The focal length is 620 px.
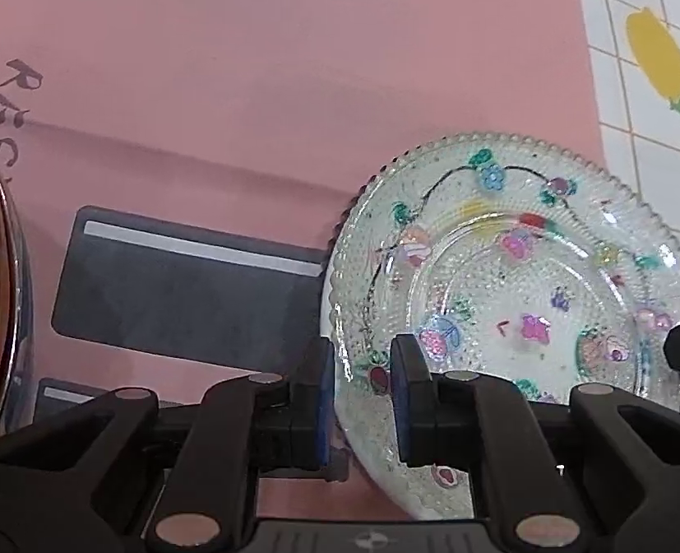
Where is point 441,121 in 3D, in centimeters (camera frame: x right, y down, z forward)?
(4.1, -6.2, 24.1)

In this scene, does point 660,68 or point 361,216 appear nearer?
point 361,216

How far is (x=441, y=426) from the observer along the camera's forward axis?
4.09 inches

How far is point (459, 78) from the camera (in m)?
0.250

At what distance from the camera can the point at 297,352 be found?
199 mm

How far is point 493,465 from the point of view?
7.6cm

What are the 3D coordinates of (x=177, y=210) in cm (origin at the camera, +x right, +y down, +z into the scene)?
(-5.5, -2.1, 20.1)

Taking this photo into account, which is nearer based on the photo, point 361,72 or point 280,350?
point 280,350

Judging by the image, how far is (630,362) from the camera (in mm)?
203

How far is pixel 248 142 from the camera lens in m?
0.214

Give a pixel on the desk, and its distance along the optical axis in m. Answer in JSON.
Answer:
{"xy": [284, 0], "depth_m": 0.236}

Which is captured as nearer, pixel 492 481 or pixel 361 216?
pixel 492 481

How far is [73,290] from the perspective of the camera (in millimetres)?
183

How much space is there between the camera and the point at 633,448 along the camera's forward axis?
0.246 ft

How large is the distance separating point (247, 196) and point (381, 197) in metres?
0.049

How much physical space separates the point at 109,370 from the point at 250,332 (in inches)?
1.85

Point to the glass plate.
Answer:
(519, 281)

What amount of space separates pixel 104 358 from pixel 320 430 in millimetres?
105

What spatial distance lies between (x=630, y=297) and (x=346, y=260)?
11.0 cm
